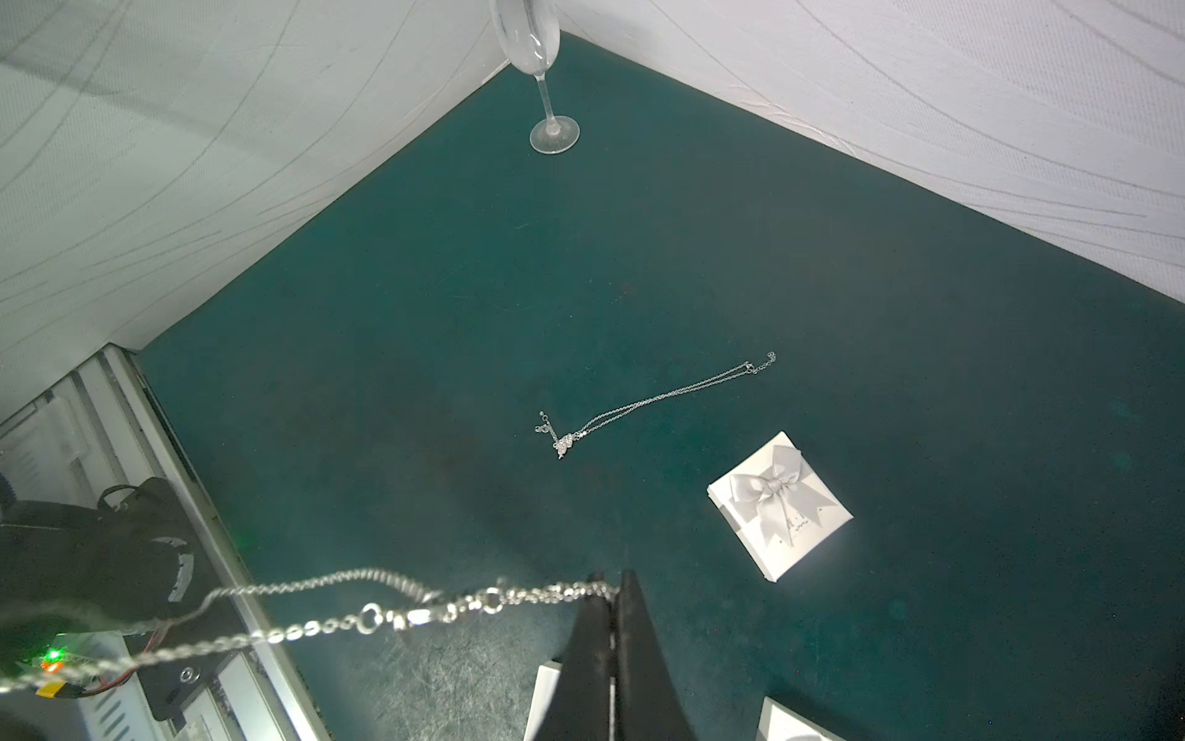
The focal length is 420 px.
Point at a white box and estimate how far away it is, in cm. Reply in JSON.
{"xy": [779, 507], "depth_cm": 31.2}
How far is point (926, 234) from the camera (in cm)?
44.8
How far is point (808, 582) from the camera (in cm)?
32.1
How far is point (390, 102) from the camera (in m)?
0.573
